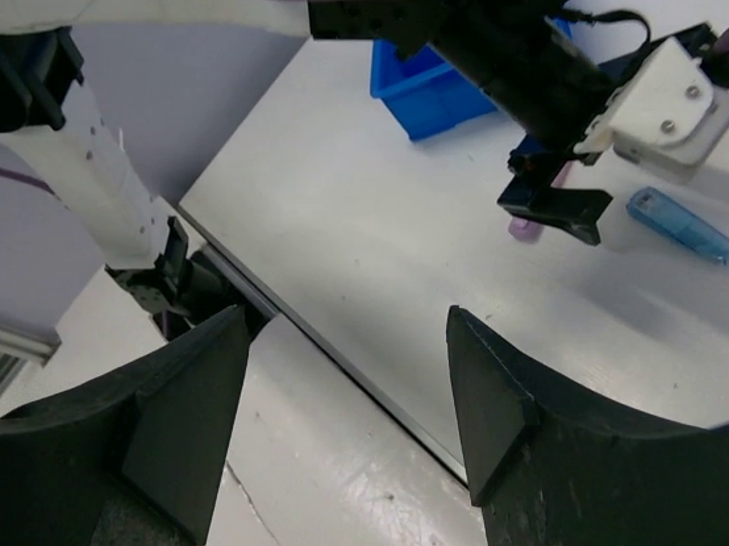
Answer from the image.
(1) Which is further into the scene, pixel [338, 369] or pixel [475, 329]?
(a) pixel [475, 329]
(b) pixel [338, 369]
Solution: b
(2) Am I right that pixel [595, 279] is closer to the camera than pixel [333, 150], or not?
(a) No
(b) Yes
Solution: b
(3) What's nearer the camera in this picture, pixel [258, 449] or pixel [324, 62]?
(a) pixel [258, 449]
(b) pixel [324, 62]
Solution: a
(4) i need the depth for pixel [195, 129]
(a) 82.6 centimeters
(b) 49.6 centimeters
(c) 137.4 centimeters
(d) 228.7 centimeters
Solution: a
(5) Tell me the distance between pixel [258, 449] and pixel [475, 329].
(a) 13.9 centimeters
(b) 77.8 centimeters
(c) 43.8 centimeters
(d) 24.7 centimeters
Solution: c
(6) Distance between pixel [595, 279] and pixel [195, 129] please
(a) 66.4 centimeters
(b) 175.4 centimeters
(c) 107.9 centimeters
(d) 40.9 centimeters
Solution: a
